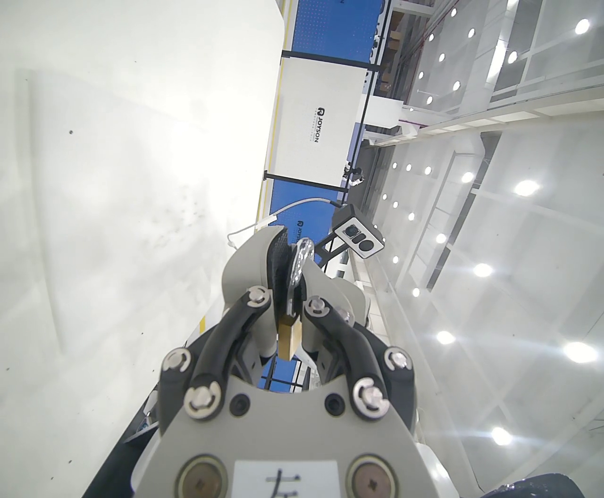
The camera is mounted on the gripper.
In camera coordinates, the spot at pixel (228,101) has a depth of 324 mm.
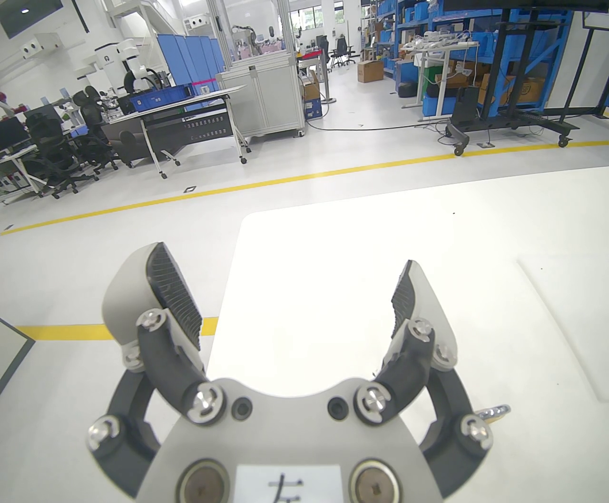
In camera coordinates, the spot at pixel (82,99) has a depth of 3083 mm.
